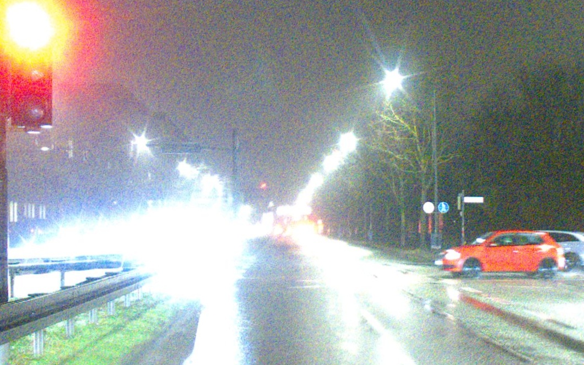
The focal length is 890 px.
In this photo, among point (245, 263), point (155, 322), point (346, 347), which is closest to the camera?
point (346, 347)

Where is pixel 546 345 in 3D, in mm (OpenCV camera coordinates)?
(3518, 2151, 12123)

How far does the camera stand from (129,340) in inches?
429

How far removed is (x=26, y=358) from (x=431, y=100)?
49241mm

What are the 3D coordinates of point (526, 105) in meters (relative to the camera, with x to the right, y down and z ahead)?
(18.39, -5.77, 69.63)

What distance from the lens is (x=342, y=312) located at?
16.8 meters

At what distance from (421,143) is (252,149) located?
1896 cm

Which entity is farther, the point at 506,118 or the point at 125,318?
the point at 506,118

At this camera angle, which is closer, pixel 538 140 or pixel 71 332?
pixel 71 332

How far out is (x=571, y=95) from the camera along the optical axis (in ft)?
229

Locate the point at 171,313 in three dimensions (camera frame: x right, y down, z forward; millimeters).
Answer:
(-1987, 2050, 14571)

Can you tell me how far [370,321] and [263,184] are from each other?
27536 millimetres

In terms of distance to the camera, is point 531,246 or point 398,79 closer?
point 531,246

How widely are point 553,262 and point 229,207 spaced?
722 inches

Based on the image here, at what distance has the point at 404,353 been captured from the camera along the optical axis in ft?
37.5

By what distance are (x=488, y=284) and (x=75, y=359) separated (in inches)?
652

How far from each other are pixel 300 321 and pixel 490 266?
13887 millimetres

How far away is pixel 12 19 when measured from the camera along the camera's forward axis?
871 centimetres

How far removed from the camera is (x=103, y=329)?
456 inches

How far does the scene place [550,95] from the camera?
230 feet

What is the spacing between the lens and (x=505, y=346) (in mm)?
11936

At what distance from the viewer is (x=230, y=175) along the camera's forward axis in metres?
42.2

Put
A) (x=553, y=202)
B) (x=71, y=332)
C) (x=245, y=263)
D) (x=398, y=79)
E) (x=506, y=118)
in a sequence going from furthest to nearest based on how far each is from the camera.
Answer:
(x=506, y=118) > (x=553, y=202) > (x=398, y=79) > (x=245, y=263) > (x=71, y=332)
